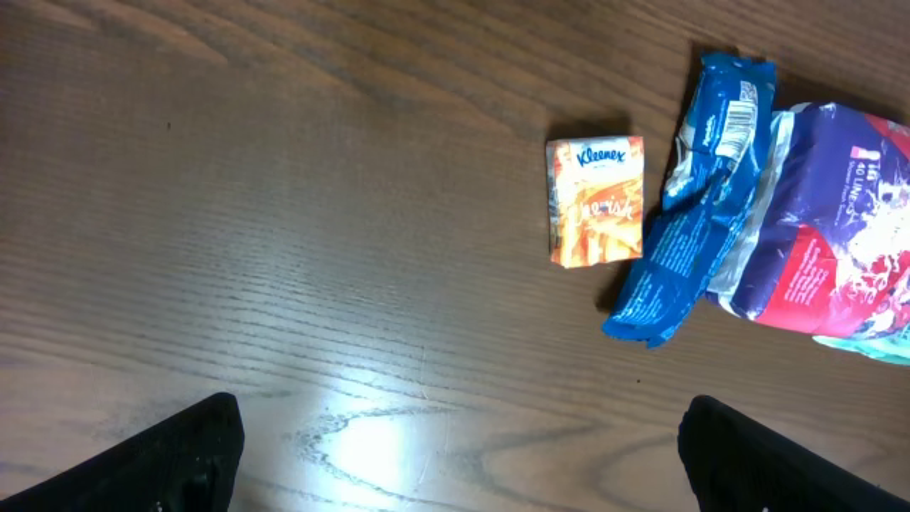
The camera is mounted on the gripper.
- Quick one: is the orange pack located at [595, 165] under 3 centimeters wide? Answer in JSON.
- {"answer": false}
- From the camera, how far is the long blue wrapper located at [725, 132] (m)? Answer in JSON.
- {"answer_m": 0.269}
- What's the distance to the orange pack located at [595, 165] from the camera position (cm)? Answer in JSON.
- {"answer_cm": 25.9}
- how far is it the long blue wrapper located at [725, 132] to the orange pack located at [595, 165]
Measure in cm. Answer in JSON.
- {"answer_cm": 8.4}
